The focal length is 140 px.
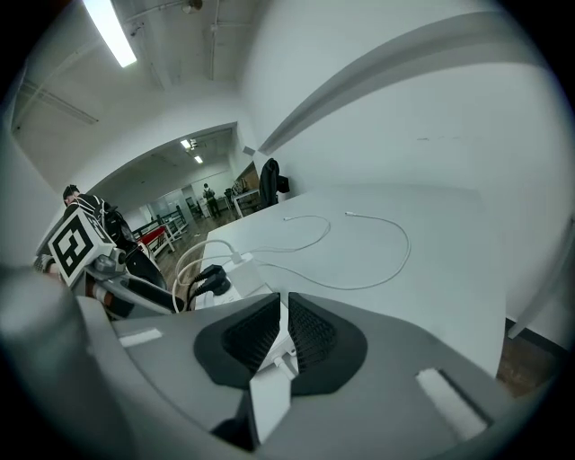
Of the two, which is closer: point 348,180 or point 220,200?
point 348,180

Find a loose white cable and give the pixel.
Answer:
[392,276]

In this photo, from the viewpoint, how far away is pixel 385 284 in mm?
174

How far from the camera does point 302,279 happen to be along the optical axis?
241 millimetres

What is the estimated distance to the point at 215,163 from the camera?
5.121 m

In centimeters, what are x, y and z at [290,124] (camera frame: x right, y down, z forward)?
(2.9, -123.4, 138.7)

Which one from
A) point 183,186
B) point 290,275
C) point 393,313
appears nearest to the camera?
point 393,313

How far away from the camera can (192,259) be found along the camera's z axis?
7.905ft

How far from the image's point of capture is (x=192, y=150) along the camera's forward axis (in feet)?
12.605

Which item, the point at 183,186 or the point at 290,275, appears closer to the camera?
the point at 290,275

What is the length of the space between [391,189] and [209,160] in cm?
648.0

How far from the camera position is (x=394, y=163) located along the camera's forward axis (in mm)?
678

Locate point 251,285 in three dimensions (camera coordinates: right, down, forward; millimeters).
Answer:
(-58, 92, 198)

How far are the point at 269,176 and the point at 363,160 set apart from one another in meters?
1.134

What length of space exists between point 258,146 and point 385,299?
8.770ft

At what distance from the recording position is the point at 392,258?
21.3cm

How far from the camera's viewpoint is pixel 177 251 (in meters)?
3.172

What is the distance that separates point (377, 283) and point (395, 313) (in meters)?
0.056
